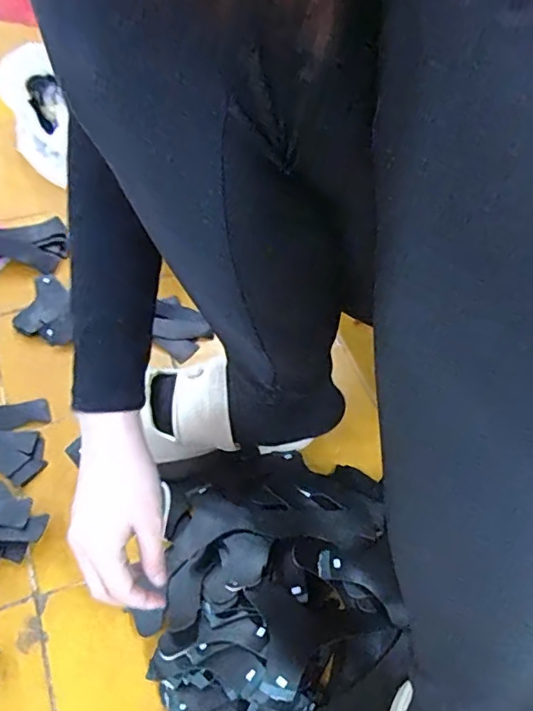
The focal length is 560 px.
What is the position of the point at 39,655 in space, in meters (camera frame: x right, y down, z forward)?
(-0.202, 0.265, 0.452)

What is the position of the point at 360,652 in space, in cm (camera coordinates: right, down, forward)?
(8.3, 26.2, 44.6)

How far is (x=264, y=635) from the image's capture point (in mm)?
416

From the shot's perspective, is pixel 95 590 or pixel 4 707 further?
pixel 4 707

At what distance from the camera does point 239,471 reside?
56.6 cm

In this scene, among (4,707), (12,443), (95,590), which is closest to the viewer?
(95,590)

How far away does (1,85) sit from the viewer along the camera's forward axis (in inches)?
37.09

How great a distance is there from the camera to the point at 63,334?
70.4 centimetres

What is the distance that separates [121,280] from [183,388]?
0.170 metres

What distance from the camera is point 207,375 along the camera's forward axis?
55.5cm

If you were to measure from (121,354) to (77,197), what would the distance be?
0.107 metres

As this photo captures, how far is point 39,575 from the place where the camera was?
501 millimetres

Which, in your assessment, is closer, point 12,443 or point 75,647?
point 75,647

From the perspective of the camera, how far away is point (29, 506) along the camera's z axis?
0.539 m

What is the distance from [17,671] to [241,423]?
292 millimetres

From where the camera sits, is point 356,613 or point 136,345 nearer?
point 136,345

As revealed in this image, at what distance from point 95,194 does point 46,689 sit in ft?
1.301

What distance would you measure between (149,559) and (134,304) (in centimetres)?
18.6

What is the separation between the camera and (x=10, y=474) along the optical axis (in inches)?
22.64

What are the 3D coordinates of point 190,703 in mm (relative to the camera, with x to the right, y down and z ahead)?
(-63, 283, 407)

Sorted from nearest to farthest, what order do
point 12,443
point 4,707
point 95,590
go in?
point 95,590, point 4,707, point 12,443

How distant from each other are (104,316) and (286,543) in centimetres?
24.7

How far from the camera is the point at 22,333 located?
28.23 inches
